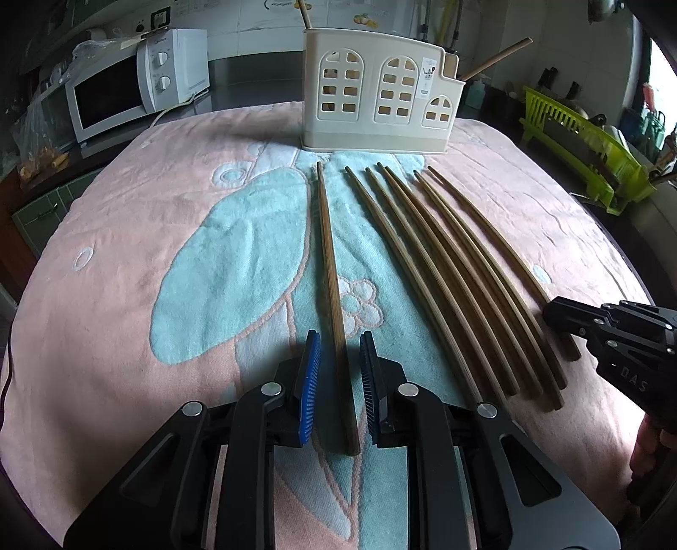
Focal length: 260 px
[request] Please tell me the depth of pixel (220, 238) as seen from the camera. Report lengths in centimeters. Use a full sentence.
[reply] Pixel (220, 238) sits 17.0cm from the camera.
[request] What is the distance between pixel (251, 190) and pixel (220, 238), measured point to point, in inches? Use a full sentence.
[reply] The 3D distance between pixel (251, 190) and pixel (220, 238) comes to 2.5in.
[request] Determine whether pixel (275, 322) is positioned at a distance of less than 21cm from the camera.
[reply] Yes.
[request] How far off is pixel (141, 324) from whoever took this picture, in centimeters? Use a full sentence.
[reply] From the viewpoint of this photo, pixel (141, 324) is 12.1cm away.
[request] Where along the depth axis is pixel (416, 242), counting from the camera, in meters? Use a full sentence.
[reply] The estimated depth of pixel (416, 242) from the camera is 0.180m.
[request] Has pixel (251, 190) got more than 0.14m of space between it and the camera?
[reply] Yes.
